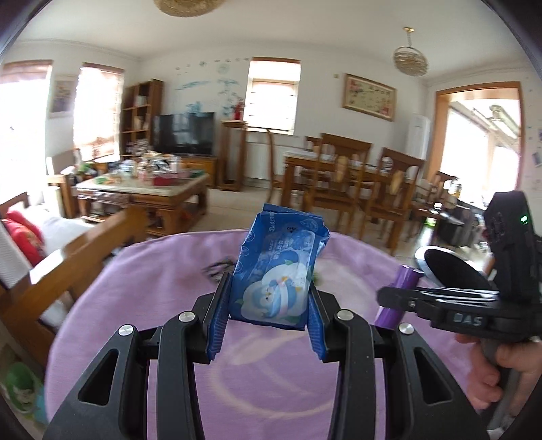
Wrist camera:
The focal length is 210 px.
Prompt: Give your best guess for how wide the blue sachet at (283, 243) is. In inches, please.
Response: about 1.6 inches

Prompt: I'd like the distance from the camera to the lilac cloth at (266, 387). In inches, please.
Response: about 6.2 inches

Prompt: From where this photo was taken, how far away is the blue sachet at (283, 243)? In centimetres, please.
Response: about 11.8 centimetres

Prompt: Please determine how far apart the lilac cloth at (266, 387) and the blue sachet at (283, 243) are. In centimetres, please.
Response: about 15.0 centimetres

